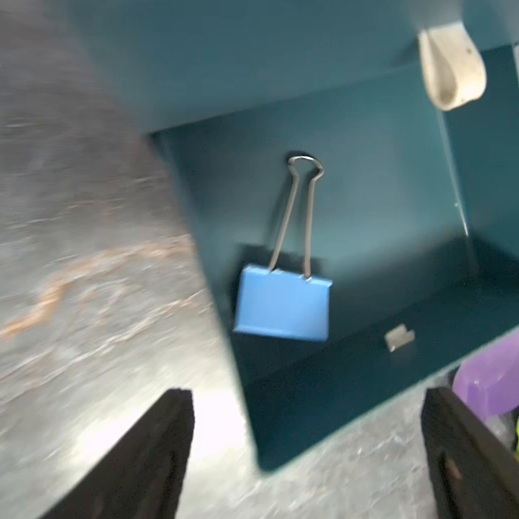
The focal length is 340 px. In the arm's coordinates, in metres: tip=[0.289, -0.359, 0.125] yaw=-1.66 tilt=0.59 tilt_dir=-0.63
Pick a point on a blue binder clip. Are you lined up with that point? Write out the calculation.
Blue binder clip: at (283, 299)
Spot straight below the gripper: (249, 324)
Offset right in the picture ≈ 0.019 m
Offset up in the picture ≈ 0.010 m
Picture right, in the arm's axes = (cos(yaw), sin(yaw)) = (cos(-1.66), sin(-1.66)) = (-0.089, -0.996)
Picture up, in the arm's axes = (-sin(yaw), cos(yaw)) = (0.996, -0.089)
Move = offset right × picture right + offset up × picture up = 0.019 × (-0.089, -0.996) + 0.010 × (0.996, -0.089) = (0.008, -0.020) m
New position = tip + move = (0.289, -0.359) + (0.008, -0.020) = (0.297, -0.379) m
Length of the move = √(0.008² + (-0.020)²) = 0.022 m
Lined up (within 0.02 m)? 0.022 ≥ 0.02, so no
